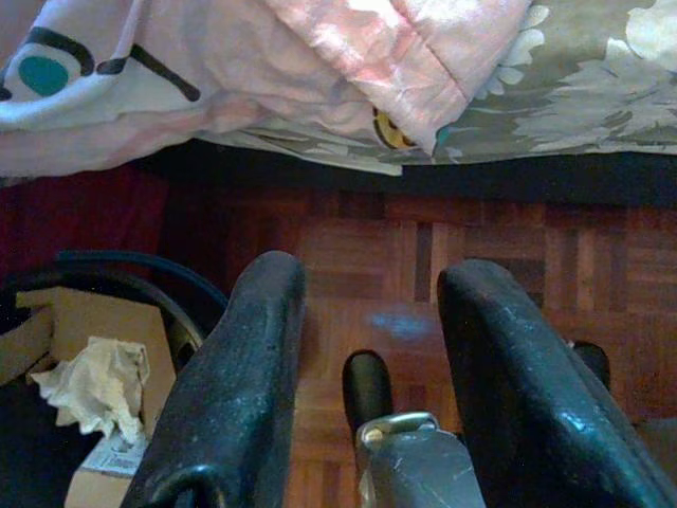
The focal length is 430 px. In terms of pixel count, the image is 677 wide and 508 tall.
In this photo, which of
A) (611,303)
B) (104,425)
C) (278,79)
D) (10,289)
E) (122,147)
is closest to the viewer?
(278,79)

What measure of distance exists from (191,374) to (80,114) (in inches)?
11.88

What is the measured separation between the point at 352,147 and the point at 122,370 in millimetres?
391

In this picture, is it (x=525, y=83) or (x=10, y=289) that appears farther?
(x=10, y=289)

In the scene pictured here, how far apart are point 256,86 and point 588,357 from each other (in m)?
0.623

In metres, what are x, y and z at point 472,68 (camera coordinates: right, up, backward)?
(0.084, 0.116, -0.265)

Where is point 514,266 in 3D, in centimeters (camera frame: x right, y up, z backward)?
(28.1, -2.0, -67.8)

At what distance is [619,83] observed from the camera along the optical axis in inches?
11.66

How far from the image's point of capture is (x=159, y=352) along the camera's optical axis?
487 millimetres

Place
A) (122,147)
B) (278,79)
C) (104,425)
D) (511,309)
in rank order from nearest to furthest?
(511,309)
(278,79)
(122,147)
(104,425)

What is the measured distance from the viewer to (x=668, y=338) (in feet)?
2.148

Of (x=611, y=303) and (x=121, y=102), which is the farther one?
(x=611, y=303)

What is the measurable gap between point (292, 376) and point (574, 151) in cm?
43.8

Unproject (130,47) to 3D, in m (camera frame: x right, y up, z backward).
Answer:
(-0.134, 0.133, -0.272)

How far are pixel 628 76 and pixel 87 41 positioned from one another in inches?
14.17

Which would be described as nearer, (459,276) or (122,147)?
(459,276)

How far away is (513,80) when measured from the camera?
0.296 meters

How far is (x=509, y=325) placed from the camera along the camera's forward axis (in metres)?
0.068

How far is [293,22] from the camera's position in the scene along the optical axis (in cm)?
24.6

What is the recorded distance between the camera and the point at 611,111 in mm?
330

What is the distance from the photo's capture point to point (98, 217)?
528 millimetres

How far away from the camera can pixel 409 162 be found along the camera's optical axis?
1.460 feet

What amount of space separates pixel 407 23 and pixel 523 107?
132mm
